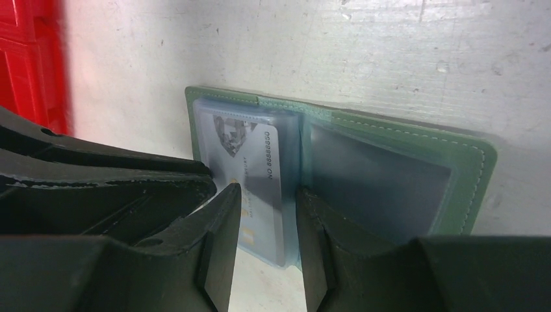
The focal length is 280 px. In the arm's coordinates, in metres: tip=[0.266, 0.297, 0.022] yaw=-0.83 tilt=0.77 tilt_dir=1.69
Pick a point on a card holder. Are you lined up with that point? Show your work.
Card holder: pixel (400, 173)
Where the gripper would land if lowered vertically: (267, 190)
Error right in the image ≈ 0.060 m
Error up in the image ≈ 0.026 m
Image right, in the arm's axes = (cos(yaw), sin(yaw)) = (cos(-0.83), sin(-0.83)) = (0.675, -0.738)
Image up, in the arm's axes = (-sin(yaw), cos(yaw)) = (0.738, 0.675)
Move = error right * image right + error up * image up = 0.060 * (0.675, -0.738) + 0.026 * (0.738, 0.675) = (0.060, -0.027) m
New position = tip + move = (0.266, 0.297) + (0.060, -0.027) = (0.326, 0.270) m
Length of the move = sqrt(0.060^2 + (-0.027)^2) = 0.066 m
Lined up (within 0.02 m)? 0.066 >= 0.02, so no
